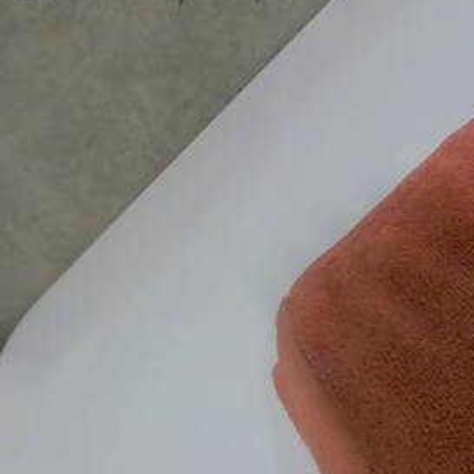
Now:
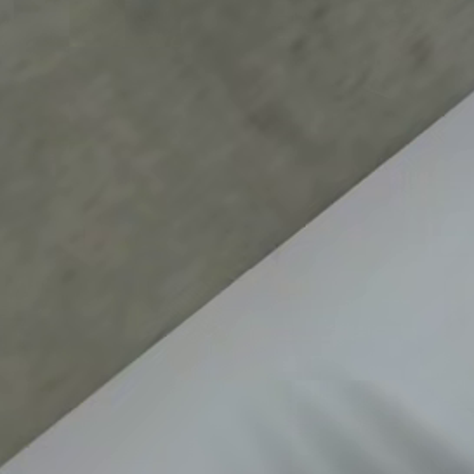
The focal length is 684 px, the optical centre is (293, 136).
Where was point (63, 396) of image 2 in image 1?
[196, 116]
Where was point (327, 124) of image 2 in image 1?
out of view
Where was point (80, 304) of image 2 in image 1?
[197, 28]
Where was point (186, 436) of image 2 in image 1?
[331, 102]
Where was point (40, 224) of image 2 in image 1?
out of view
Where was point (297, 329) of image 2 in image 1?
out of view
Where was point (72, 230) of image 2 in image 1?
out of view
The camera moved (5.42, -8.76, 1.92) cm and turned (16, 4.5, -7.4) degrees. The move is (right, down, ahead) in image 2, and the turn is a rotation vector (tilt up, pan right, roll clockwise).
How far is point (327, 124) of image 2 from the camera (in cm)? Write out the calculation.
Same point in image 1: out of view, so can't triangulate
Depth by eye: about 69.1 cm
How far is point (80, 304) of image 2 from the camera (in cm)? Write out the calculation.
Same point in image 1: (197, 28)
Lens distortion: small
Corrected for the turn = (197, 28) rotated by (-16, -4.5, 7.4) degrees = (145, 205)
Shift in y = 205 - 304 = -99 px
Pixels from centre = 205 - 136 = 69 px
Depth = (focal length * move down - pixels from centre * move ahead) / shift = (684 * (-8.76) - 69 * 1.92) / (-99) = (-5991.84 - 132.48) / (-99) = -6124.32 / (-99) = 61.9 cm
